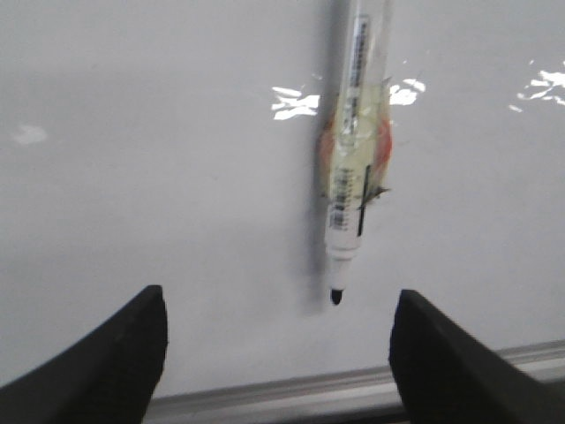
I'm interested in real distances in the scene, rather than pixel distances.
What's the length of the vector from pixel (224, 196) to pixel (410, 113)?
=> 0.087 metres.
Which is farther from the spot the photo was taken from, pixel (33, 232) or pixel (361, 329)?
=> Pixel (361, 329).
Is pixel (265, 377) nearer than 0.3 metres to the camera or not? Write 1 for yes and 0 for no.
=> 1
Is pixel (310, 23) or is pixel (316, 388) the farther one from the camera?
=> Pixel (316, 388).
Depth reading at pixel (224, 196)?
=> 0.186 metres.
